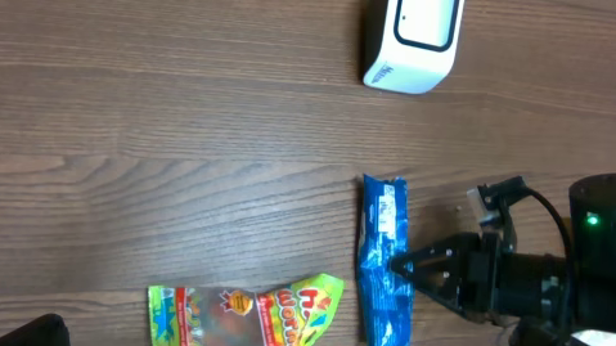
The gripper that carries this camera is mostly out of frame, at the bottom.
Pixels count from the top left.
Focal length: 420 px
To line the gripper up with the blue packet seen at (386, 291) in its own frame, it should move 10.1 centimetres right and 19.8 centimetres down.
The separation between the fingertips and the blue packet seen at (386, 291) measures 33.9 centimetres.
